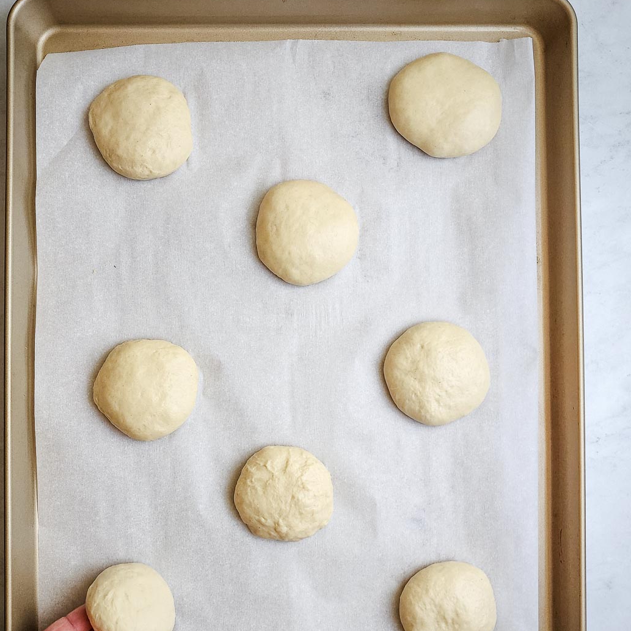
Any idea how wide the round dough ball near column 445, row 105 is?
6.5 cm
How far does the white parchment paper near column 294, row 386 sit from the round dough ball near column 445, row 105?
18.0 cm
Along the viewing direction, how far away is the gold baking sheet near column 556, row 330?
49.8 cm
